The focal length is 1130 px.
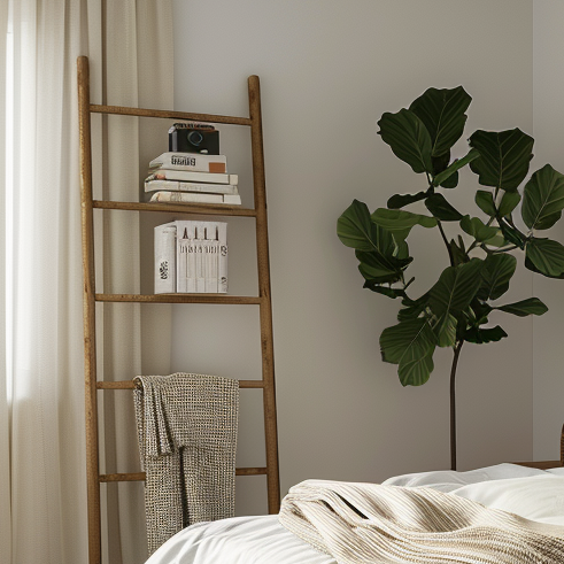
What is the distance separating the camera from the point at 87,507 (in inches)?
166

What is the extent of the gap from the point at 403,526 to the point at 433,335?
1.90 m

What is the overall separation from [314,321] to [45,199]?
120 centimetres

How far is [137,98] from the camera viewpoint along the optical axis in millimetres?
4522

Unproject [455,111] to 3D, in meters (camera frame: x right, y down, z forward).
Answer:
(0.69, -0.67, 4.48)

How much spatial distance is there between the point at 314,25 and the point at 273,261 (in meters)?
1.02

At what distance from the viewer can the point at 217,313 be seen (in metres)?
4.60

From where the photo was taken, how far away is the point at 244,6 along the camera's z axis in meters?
4.76

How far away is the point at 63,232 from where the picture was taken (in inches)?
173

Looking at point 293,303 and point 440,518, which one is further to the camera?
point 293,303

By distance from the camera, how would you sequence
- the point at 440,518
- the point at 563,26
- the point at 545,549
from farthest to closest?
1. the point at 563,26
2. the point at 440,518
3. the point at 545,549

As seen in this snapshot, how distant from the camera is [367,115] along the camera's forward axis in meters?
4.93

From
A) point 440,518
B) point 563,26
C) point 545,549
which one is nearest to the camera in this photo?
point 545,549

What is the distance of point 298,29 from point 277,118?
0.40m

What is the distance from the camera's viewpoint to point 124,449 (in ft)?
14.4

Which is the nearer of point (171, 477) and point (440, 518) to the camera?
point (440, 518)

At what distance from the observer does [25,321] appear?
4.31m

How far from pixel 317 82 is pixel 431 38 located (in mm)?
609

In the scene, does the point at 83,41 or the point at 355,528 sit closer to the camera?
the point at 355,528

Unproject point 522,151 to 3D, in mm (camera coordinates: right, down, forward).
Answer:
(953, -519, 4478)

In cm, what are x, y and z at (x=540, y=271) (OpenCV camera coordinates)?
(102, -4, 442)

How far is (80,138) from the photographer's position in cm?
436

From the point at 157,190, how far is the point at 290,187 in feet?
2.15
